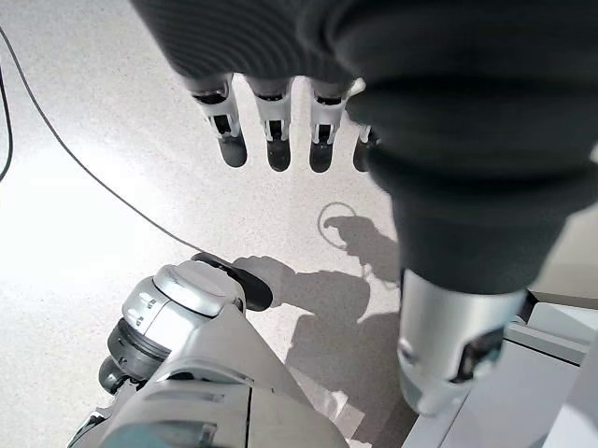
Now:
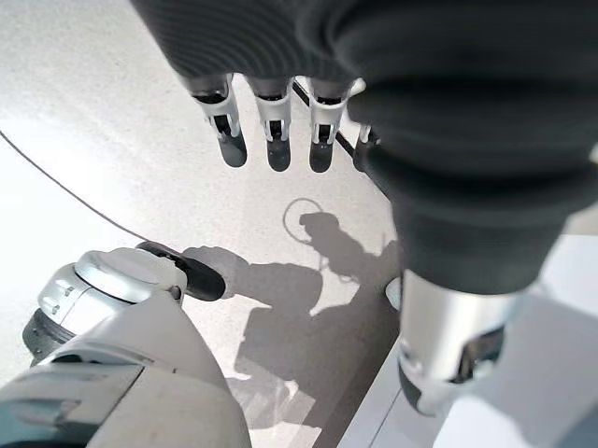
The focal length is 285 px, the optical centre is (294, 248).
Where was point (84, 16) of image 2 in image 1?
[143, 46]
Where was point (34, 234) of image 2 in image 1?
[102, 249]
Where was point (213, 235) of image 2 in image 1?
[261, 246]
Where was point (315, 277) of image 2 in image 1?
[362, 285]
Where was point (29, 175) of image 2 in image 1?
[98, 195]
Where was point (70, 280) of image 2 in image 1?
[151, 293]
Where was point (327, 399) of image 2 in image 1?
[376, 413]
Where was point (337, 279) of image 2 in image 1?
[382, 286]
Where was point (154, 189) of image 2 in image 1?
[207, 203]
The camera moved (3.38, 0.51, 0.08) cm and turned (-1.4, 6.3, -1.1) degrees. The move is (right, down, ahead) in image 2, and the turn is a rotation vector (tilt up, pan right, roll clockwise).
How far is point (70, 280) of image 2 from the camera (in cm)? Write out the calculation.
Match in image 1: (151, 293)
Lens distortion: small
Corrected for the turn = (151, 293) rotated by (1.4, -6.3, 1.1) degrees = (109, 285)
Shift in x = 109 - 70 = 39 px
Pixels from centre = 109 - 294 = -185 px
Depth = (focal length × move right - pixels from centre × move ahead) / shift = (285 × 3.38 - (-185) × 0.08) / 39 = (963.3 - (-14.8)) / 39 = 978.1 / 39 = 25.1 cm
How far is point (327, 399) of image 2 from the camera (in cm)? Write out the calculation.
Match in image 1: (376, 413)
Lens distortion: small
Corrected for the turn = (376, 413) rotated by (1.4, -6.3, 1.1) degrees = (339, 401)
Shift in x = 339 - 327 = 12 px
Pixels from centre = 339 - 294 = 45 px
Depth = (focal length × move right - pixels from centre × move ahead) / shift = (285 × 3.38 - 45 × 0.08) / 12 = (963.3 - 3.6) / 12 = 959.7 / 12 = 80.0 cm
